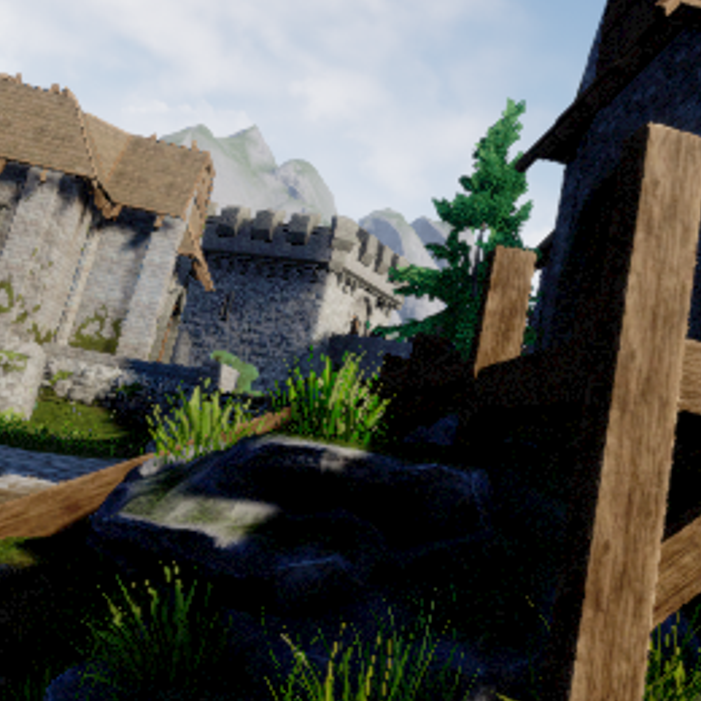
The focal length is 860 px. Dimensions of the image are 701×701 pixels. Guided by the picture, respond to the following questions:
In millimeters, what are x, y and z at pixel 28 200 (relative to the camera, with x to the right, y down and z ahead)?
(-10114, -5032, 28988)

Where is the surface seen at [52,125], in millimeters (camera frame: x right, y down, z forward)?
(-9880, -7817, 30068)

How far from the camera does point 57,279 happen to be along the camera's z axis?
3001 centimetres

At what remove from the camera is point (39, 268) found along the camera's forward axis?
2906cm

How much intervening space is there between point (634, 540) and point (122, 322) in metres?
29.8

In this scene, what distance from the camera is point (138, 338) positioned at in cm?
3192

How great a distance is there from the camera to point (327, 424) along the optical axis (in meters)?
6.48

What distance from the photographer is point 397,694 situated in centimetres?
451

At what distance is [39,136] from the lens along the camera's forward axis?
29.6 m

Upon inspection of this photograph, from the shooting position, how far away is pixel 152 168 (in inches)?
1309

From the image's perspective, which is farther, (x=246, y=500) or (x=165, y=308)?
(x=165, y=308)

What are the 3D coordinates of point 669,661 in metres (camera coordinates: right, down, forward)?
(1.78, 1.68, 4.83)

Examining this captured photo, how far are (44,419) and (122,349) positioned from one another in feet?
13.4

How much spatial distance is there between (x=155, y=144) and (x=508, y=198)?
16.9 meters

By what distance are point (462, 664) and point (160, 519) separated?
8.45ft

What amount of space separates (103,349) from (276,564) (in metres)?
27.5

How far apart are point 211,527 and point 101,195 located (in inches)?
1032

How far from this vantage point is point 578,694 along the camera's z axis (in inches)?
148

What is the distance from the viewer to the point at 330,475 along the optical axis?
619cm
